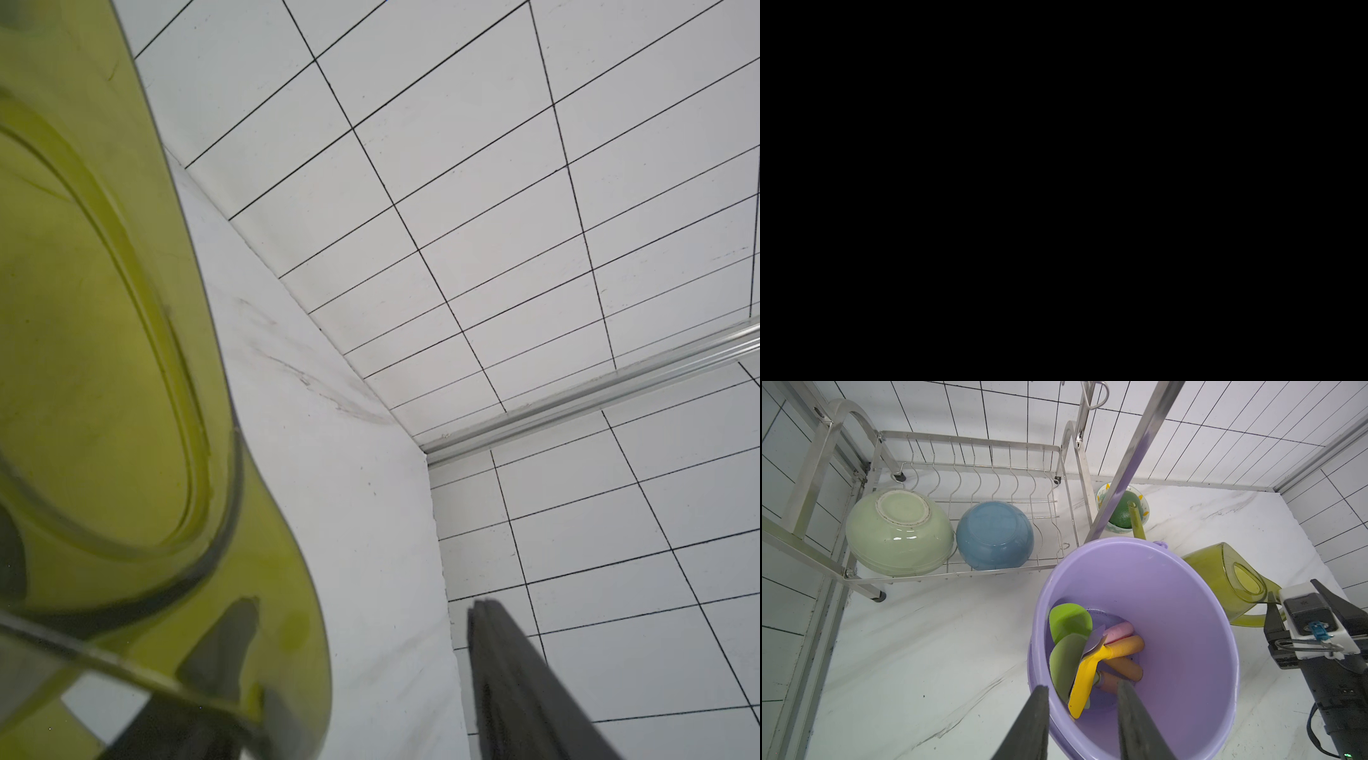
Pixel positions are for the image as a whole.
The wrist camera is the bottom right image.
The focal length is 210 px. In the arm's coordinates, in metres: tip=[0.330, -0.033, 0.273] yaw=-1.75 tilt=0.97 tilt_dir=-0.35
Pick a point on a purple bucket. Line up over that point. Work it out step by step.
Purple bucket: at (1171, 611)
Spot straight below the gripper: (1034, 690)
Error right in the picture ≈ 0.119 m
Error up in the picture ≈ 0.067 m
Picture right, in the arm's axes = (cos(yaw), sin(yaw)) = (cos(-1.75), sin(-1.75)) = (-0.178, -0.984)
Picture up, in the arm's axes = (-sin(yaw), cos(yaw)) = (0.984, -0.178)
Move = error right × picture right + error up × picture up = 0.119 × (-0.178, -0.984) + 0.067 × (0.984, -0.178) = (0.045, -0.129) m
New position = tip + move = (0.330, -0.033) + (0.045, -0.129) = (0.375, -0.162) m
Distance to move = √(0.045² + (-0.129)²) = 0.137 m
Lined up before the move (within 0.02 m)? 0.137 ≥ 0.02, so no
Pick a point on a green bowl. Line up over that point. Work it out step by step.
Green bowl: at (899, 532)
Spot straight below the gripper: (1034, 690)
Error right in the picture ≈ -0.174 m
Error up in the picture ≈ 0.150 m
Picture right, in the arm's axes = (cos(yaw), sin(yaw)) = (cos(-1.75), sin(-1.75)) = (-0.178, -0.984)
Picture up, in the arm's axes = (-sin(yaw), cos(yaw)) = (0.984, -0.178)
Move = error right × picture right + error up × picture up = -0.174 × (-0.178, -0.984) + 0.150 × (0.984, -0.178) = (0.179, 0.145) m
New position = tip + move = (0.330, -0.033) + (0.179, 0.145) = (0.509, 0.112) m
Distance to move = √(0.179² + 0.145²) = 0.230 m
Lined up before the move (within 0.02 m)? 0.230 ≥ 0.02, so no
